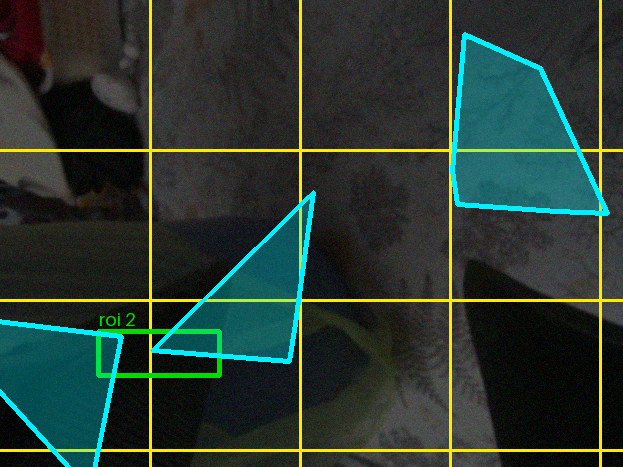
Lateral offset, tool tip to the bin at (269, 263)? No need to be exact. Left by 5 centimeters
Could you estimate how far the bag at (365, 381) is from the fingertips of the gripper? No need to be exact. About 16 centimeters
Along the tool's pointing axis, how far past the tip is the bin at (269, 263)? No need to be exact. About 7 centimeters
